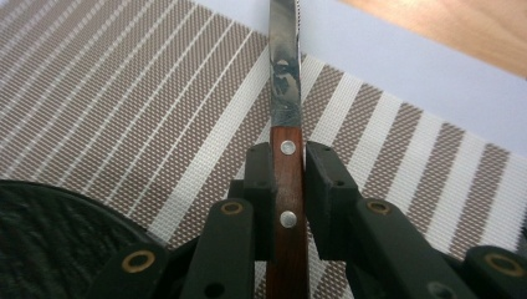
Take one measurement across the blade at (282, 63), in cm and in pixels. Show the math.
True size ≈ 1.1 cm
Edges: (272, 63), (299, 63)
Size in pixels = 299 - 272 = 27 px
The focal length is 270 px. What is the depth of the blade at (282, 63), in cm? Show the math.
Depth = focal length · true size / size in pixels = 270 · 1.1 / 27 = 11.0 cm
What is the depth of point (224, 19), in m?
0.156
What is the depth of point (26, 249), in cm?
10.6
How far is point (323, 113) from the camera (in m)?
0.139
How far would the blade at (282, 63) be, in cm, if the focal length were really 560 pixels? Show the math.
Depth = focal length · true size / size in pixels = 560 · 1.1 / 27 = 22.8 cm
